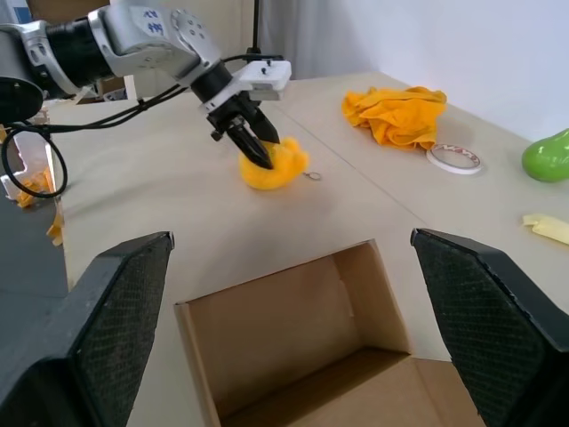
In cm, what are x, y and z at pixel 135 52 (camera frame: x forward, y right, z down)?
(31.0, -12.8, -14.2)

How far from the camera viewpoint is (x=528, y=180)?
21.17 inches

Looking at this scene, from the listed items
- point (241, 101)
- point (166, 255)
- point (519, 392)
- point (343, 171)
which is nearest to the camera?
point (519, 392)

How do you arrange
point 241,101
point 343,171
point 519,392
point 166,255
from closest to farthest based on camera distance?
1. point 519,392
2. point 166,255
3. point 241,101
4. point 343,171

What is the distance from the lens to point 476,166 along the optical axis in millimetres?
553

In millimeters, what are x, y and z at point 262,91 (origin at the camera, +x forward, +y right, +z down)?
(374, -17, -128)

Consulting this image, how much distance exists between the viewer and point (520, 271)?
0.070 m

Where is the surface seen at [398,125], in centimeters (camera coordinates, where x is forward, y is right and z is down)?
(59.7, 20.5, -14.6)

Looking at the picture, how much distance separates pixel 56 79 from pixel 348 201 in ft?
1.126

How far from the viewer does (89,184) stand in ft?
1.496

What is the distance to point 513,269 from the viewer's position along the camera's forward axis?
7.0 centimetres

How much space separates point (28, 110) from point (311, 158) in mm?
364

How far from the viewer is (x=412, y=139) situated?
0.593m

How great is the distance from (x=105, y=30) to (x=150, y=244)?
0.294m

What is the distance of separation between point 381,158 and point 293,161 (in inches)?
7.27

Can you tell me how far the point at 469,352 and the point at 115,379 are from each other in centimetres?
7.3

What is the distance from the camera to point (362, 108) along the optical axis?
63.1 centimetres

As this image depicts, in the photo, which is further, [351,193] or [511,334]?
[351,193]

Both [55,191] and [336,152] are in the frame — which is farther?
[336,152]

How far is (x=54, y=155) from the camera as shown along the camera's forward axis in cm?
45.6

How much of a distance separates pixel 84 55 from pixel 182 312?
243 mm

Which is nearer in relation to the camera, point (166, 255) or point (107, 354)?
point (107, 354)

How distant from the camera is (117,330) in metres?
0.067
